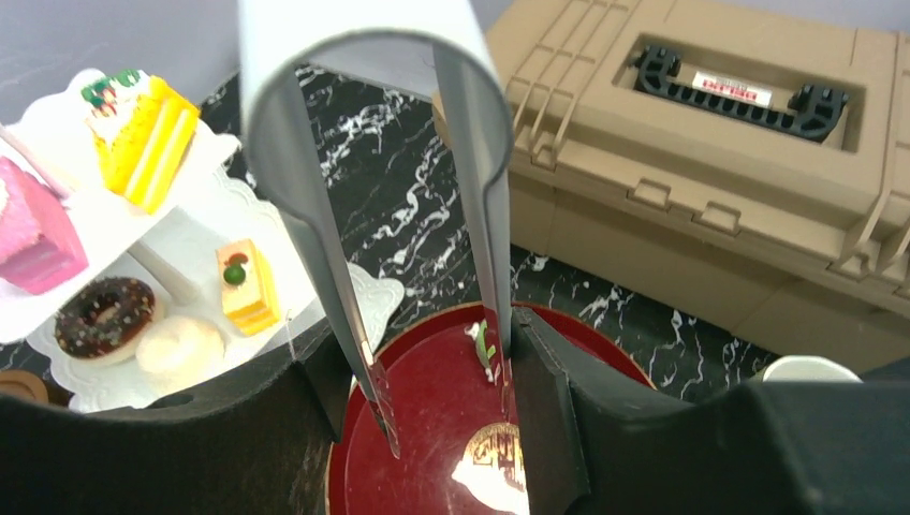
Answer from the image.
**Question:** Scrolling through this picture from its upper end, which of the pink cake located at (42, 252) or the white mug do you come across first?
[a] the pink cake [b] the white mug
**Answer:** [a] the pink cake

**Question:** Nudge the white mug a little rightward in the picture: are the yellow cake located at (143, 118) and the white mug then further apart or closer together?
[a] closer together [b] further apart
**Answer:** [b] further apart

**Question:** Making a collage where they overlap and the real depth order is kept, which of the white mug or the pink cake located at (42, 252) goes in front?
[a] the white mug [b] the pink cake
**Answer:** [b] the pink cake

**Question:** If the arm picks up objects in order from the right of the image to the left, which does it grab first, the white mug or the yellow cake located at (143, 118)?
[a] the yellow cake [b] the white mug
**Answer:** [b] the white mug

